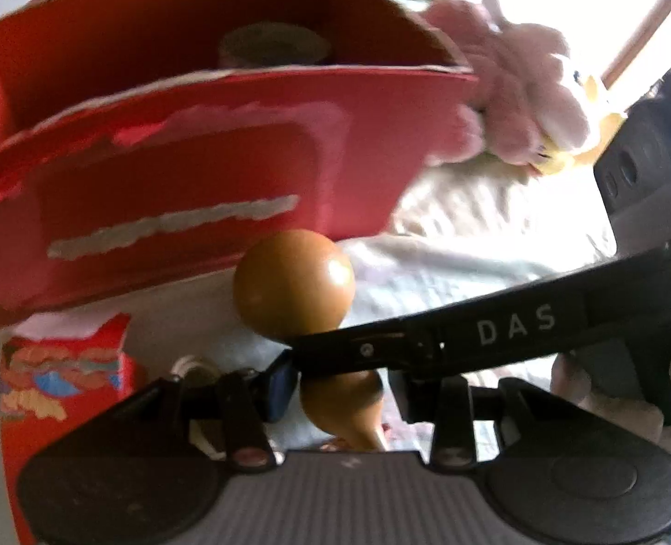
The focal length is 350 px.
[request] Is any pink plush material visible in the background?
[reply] Yes, pink plush material is visible in the background.
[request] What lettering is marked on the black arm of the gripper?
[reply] The white letters "DAS"
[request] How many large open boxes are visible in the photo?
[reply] There is one large open box visible.
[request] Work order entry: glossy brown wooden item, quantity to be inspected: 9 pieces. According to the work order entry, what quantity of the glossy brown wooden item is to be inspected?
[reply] The quantity to be inspected is 9 pieces.
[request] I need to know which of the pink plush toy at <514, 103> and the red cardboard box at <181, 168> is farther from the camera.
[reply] pink plush toy
